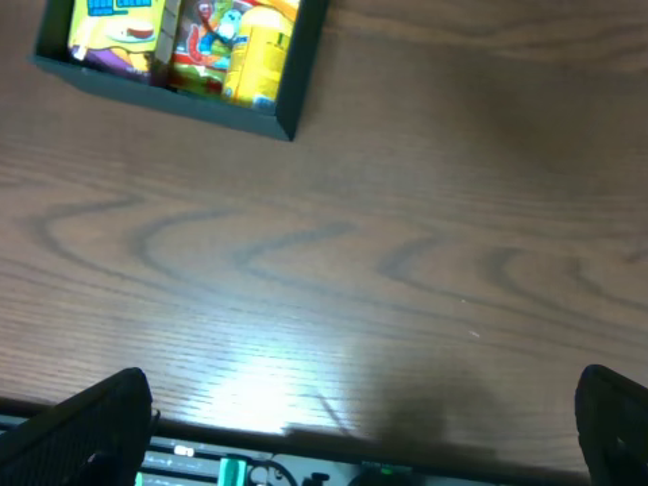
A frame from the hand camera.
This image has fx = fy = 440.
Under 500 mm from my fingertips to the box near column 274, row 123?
Yes.
